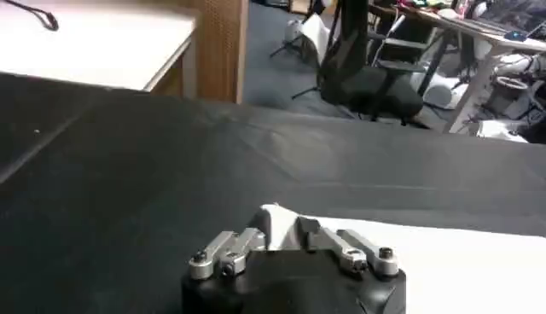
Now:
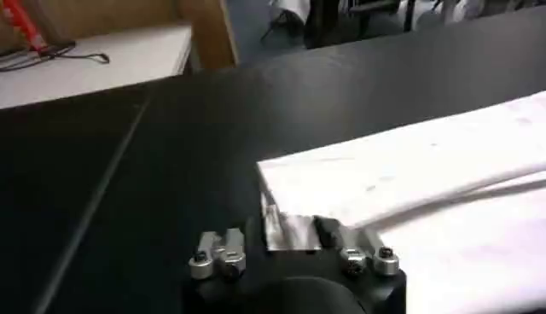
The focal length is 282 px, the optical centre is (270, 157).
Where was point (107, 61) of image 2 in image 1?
[53, 28]
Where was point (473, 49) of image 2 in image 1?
out of view
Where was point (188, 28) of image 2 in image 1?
[192, 20]
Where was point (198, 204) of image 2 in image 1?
out of view
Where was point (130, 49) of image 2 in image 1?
[101, 22]
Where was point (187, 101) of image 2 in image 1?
[129, 156]
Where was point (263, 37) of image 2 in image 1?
[273, 53]
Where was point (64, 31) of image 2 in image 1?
out of view
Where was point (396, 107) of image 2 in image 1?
out of view
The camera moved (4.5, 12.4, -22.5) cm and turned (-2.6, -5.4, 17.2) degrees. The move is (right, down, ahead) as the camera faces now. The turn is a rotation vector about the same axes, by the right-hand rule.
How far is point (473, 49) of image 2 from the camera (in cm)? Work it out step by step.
Same point in image 1: out of view, so can't triangulate
Depth by eye ≈ 47.9 cm
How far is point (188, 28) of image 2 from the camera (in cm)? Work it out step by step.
Same point in image 1: (192, 20)
Lens distortion: small
With the camera's turn undone = (192, 20) rotated by (2.6, 5.4, -17.2) degrees = (180, 33)
Disparity in x = 180 - 188 = -8 px, too small to triangulate
Depth by eye ≈ 97.0 cm
